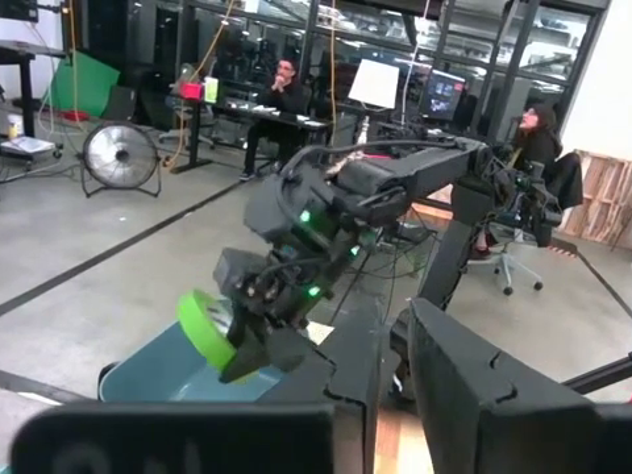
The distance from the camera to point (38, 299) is 217.0 cm.
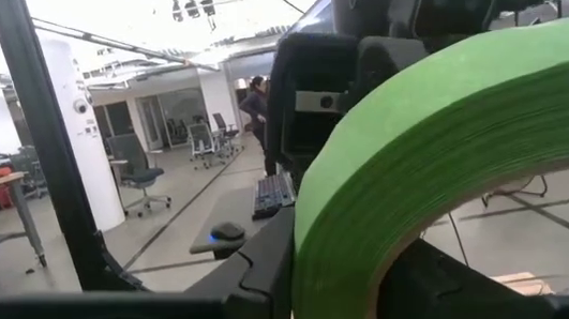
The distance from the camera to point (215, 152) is 495.0 cm.
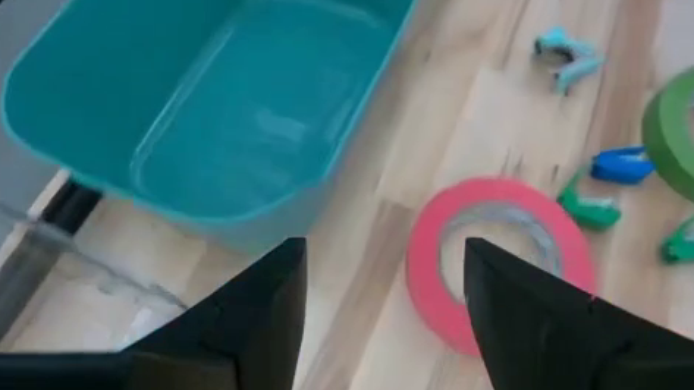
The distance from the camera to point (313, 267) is 33.3 cm.
